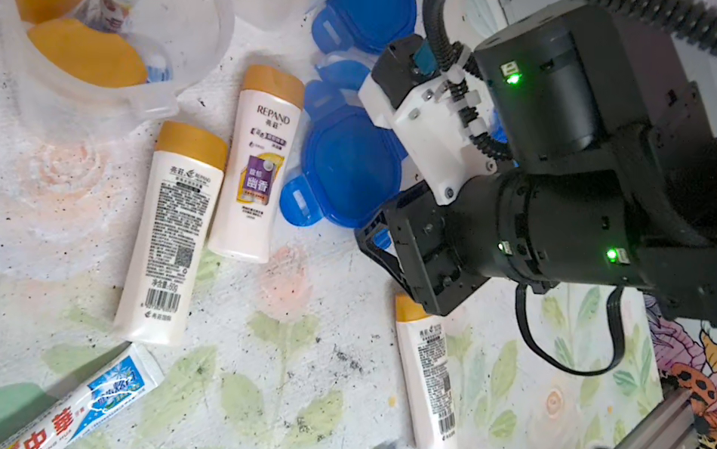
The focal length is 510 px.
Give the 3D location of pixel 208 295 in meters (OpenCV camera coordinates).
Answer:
(-0.096, 0.042, 0.321)

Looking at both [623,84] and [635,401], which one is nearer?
[623,84]

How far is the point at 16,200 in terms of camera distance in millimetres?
262

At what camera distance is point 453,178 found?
298mm

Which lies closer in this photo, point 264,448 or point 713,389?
point 264,448

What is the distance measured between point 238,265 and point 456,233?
0.14 metres

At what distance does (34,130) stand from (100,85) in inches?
4.41

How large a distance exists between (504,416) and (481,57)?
1.158 feet

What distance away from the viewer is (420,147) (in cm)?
28.8

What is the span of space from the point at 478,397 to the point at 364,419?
12.3cm

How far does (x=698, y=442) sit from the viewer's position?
2.222ft

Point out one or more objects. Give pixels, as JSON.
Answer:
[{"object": "clear cup", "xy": [196, 14]}]

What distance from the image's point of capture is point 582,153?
0.682 feet

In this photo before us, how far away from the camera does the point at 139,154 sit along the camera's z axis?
300 millimetres

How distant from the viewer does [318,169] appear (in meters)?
0.35

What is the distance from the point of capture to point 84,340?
0.28 m

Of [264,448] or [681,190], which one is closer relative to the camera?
[681,190]

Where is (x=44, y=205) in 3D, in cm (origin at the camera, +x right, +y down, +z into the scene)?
(-17.2, -1.0, 27.0)
